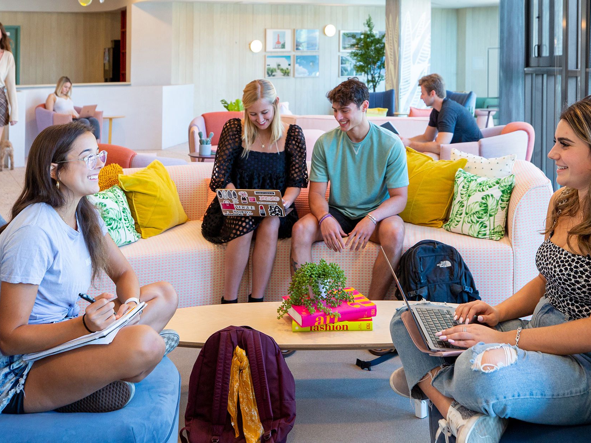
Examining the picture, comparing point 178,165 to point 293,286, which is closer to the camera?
point 293,286

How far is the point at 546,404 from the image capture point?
165 centimetres

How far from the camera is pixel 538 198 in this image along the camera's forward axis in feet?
11.6

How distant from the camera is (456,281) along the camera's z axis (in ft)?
10.8

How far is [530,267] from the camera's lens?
3.57m

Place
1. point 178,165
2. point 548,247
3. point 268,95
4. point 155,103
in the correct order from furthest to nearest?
point 155,103
point 178,165
point 268,95
point 548,247

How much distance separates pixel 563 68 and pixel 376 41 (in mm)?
7779

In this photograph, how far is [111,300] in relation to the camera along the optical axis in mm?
2170

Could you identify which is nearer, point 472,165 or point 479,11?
point 472,165

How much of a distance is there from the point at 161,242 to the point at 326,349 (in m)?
1.32

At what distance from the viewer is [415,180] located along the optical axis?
390 cm

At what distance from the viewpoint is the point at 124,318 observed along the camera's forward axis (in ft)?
6.28

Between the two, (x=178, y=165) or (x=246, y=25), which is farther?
(x=246, y=25)

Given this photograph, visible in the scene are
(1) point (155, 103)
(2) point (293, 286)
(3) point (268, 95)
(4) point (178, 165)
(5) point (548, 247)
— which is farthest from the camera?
(1) point (155, 103)

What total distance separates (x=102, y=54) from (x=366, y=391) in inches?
556

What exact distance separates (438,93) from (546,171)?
1246 mm

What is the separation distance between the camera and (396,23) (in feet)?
39.5

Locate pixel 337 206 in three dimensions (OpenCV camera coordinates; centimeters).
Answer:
(22, -8, 377)

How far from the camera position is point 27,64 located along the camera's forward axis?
1520cm

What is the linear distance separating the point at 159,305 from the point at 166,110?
10826 millimetres

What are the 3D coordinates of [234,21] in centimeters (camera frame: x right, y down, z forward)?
(-118, -388, 1400)

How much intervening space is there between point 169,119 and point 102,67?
3.70 m

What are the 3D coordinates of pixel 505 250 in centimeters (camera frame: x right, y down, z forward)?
(104, 14, 354)
